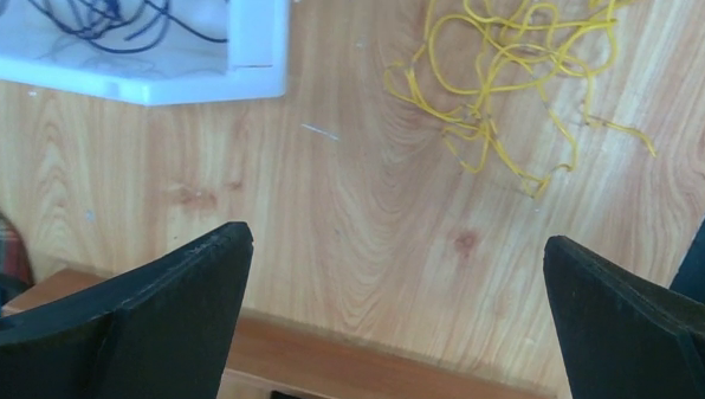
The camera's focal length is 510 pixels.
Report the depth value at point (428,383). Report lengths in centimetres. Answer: approx. 31.5 centimetres
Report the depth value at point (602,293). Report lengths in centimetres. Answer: approx. 10.2 centimetres
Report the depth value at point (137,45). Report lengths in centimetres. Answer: approx. 26.5 centimetres
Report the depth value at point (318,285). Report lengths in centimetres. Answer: approx. 33.0 centimetres
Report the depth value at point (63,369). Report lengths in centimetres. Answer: approx. 7.3 centimetres
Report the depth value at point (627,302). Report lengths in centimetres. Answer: approx. 9.1 centimetres
